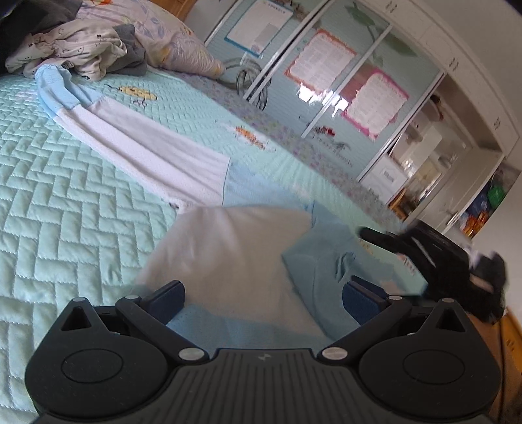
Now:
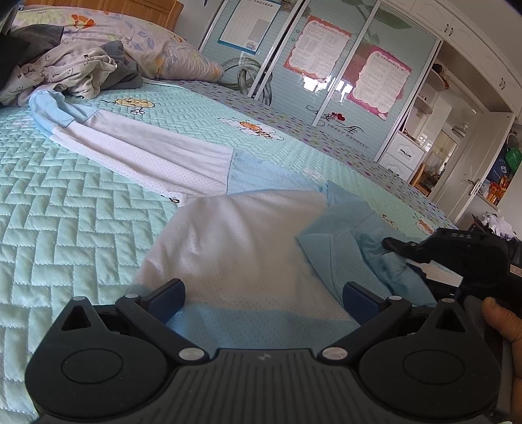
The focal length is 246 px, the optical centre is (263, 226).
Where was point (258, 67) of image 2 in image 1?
[258, 70]
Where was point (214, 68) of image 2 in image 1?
[216, 65]
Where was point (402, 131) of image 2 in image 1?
[389, 154]
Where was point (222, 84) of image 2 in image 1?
[221, 82]
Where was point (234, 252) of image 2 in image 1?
[228, 265]
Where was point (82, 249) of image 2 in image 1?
[86, 247]
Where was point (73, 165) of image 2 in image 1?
[76, 153]
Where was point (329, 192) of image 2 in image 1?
[314, 212]
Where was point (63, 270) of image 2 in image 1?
[67, 266]
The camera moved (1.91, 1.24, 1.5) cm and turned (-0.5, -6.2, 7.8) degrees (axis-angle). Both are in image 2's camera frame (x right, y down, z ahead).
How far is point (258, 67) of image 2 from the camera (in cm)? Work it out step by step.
Match in image 1: (258, 70)
Lens distortion: too large to triangulate
Estimated depth ~ 192.8 cm
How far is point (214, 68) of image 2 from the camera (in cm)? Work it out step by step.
Match in image 1: (216, 65)
Lens distortion: too large to triangulate
Estimated depth ~ 118.9 cm
